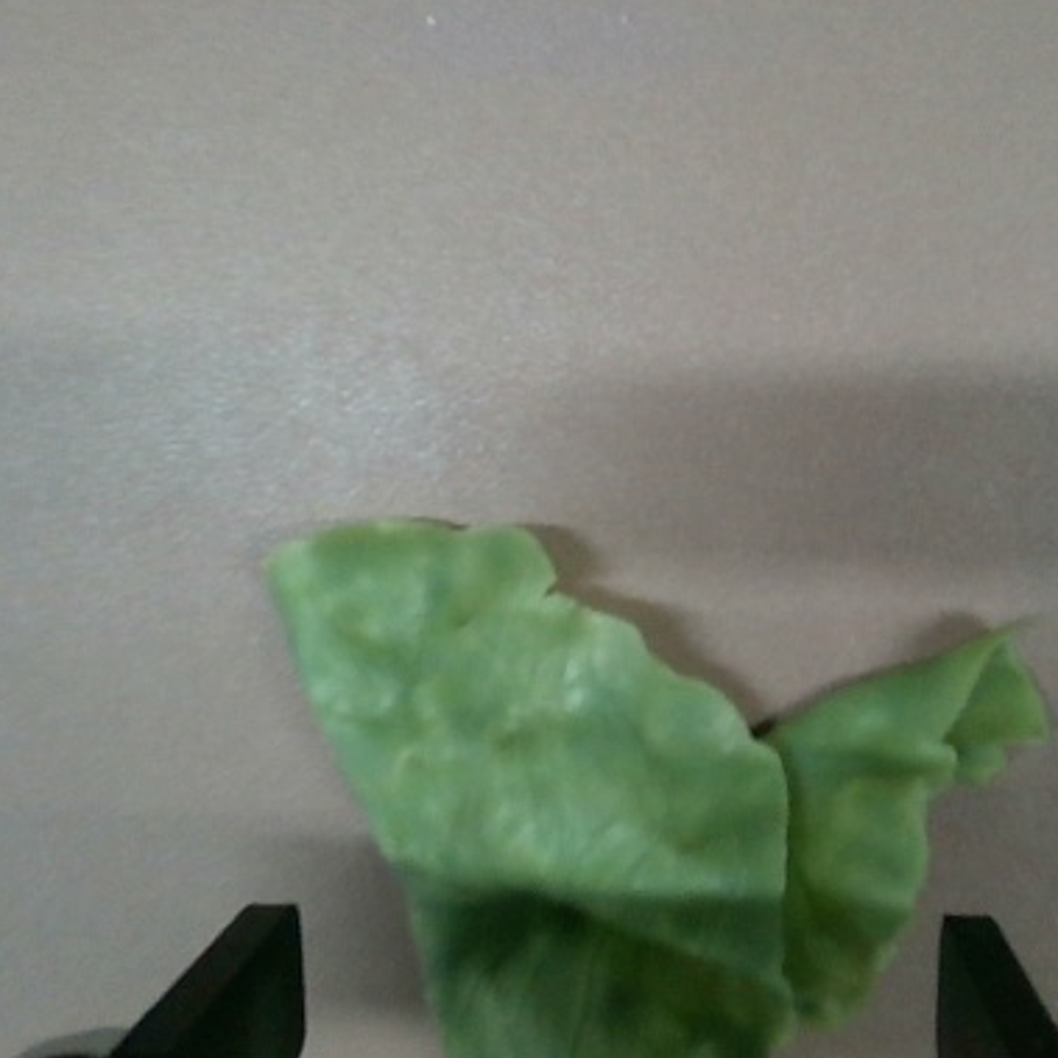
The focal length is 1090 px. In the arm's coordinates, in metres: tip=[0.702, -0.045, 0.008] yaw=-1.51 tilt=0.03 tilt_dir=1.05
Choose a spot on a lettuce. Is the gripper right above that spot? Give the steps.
Lettuce: at (646, 886)
Where the gripper would land: (622, 965)
Error right in the picture: about 0.005 m
Error up in the picture: about 0.015 m
Picture right, in the arm's axes = (cos(yaw), sin(yaw)) = (cos(-1.51), sin(-1.51)) = (0.061, -0.998)
Picture up, in the arm's axes = (-sin(yaw), cos(yaw)) = (0.998, 0.061)
Move = error right * picture right + error up * picture up = 0.005 * (0.061, -0.998) + 0.015 * (0.998, 0.061) = (0.015, -0.004) m
Target = tip + move = (0.702, -0.045) + (0.015, -0.004) = (0.717, -0.049) m
Length of the move = sqrt(0.015^2 + (-0.004)^2) = 0.016 m
Lined up (within 0.02 m)? 0.016 < 0.02, so yes
